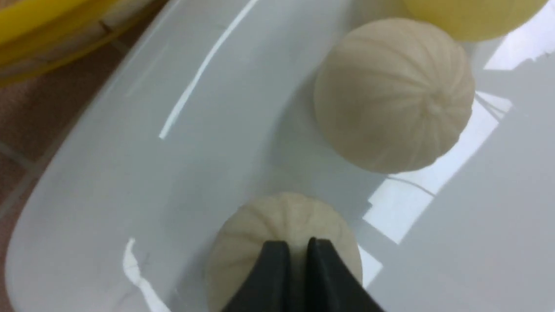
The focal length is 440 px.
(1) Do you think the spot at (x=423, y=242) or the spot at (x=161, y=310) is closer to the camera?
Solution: The spot at (x=161, y=310)
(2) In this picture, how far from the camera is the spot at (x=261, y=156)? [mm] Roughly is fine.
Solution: Approx. 168 millimeters
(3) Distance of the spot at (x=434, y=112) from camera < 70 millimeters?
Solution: No
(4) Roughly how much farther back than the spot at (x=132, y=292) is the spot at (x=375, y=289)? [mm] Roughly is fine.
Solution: Approx. 38 millimeters
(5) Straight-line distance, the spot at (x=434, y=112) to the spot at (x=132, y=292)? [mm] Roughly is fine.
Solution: Approx. 119 millimeters
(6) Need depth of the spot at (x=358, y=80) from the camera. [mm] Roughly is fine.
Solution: Approx. 136 millimeters
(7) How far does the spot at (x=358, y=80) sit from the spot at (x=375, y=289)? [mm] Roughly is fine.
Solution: Approx. 104 millimeters
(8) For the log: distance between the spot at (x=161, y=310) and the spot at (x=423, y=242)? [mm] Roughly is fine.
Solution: Approx. 116 millimeters
